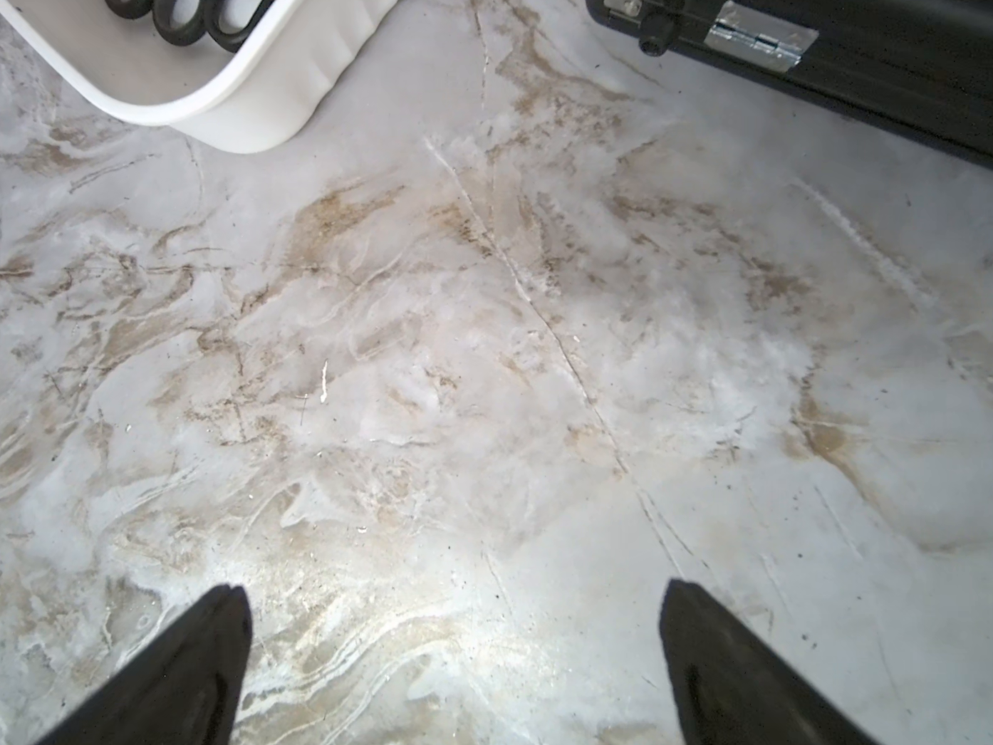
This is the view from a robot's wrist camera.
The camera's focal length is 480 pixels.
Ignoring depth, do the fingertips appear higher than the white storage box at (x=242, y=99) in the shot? No.
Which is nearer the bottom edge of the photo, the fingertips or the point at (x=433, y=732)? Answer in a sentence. The point at (x=433, y=732) is closer to the bottom edge than the fingertips.
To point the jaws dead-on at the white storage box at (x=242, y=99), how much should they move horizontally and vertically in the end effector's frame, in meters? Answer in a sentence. It's 0.085 m left and 0.082 m up in the gripper's frame.
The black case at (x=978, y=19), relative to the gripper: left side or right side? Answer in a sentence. Relative to the gripper, the black case at (x=978, y=19) is on the right.
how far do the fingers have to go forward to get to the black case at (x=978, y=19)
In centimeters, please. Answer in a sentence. The gripper's remaining advance to be level with the black case at (x=978, y=19) is 9.9 cm.
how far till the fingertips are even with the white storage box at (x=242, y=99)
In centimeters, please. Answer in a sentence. The along-axis distance from the fingertips to the white storage box at (x=242, y=99) works out to 14.0 cm.
